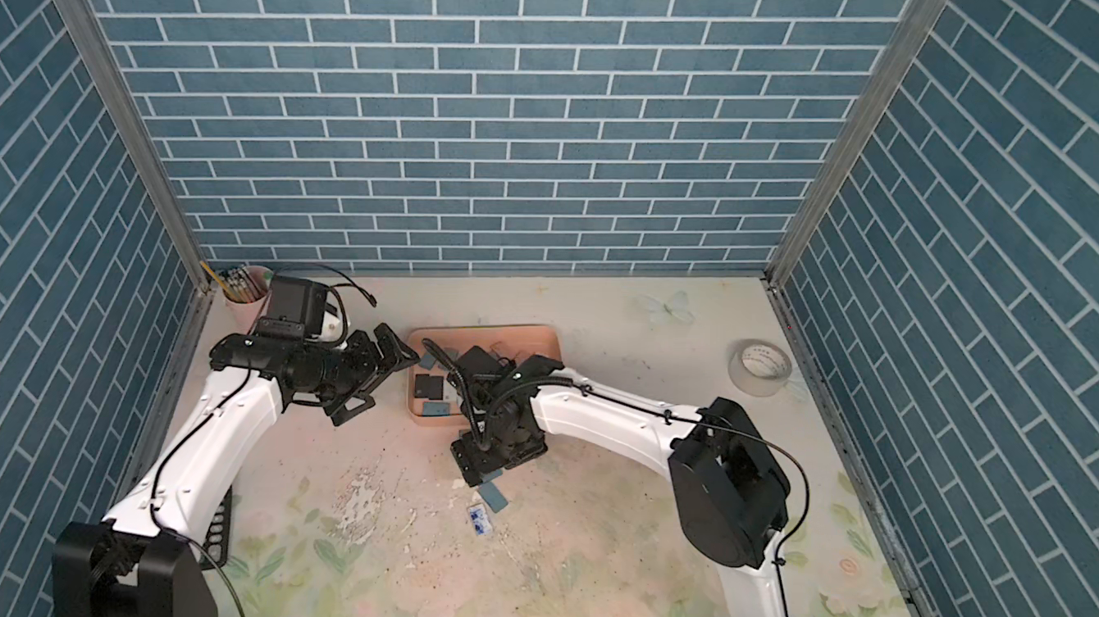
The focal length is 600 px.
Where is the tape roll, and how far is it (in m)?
(759, 367), 1.101 m
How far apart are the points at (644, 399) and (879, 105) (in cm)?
73.8
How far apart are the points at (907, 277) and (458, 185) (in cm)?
73.2
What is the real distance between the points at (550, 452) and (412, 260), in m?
0.505
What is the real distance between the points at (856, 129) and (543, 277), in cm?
58.7
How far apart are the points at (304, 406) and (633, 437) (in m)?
0.377
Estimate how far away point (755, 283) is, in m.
1.237
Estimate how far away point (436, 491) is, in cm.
94.2
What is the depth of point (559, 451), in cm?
99.0
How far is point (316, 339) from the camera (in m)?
0.763
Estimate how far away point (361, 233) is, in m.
1.192
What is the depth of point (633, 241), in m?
1.216
